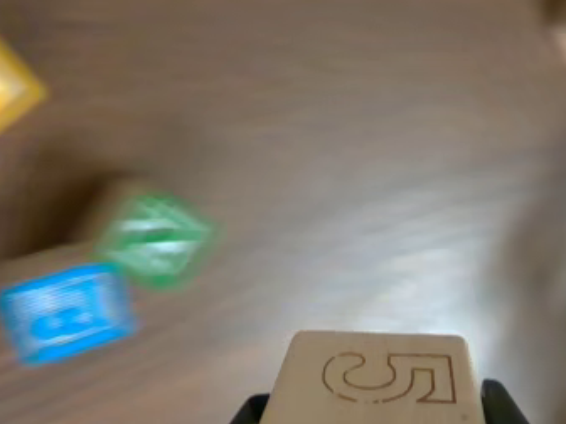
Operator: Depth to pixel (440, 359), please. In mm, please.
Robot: 83 mm.
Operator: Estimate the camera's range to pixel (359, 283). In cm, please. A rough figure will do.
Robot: 29 cm.
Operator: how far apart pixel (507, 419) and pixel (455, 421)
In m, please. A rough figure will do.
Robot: 0.01 m.
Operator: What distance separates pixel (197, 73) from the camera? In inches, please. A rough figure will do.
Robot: 9 in.
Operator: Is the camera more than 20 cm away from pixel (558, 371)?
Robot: Yes.
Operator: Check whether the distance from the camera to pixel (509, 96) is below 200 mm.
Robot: No.
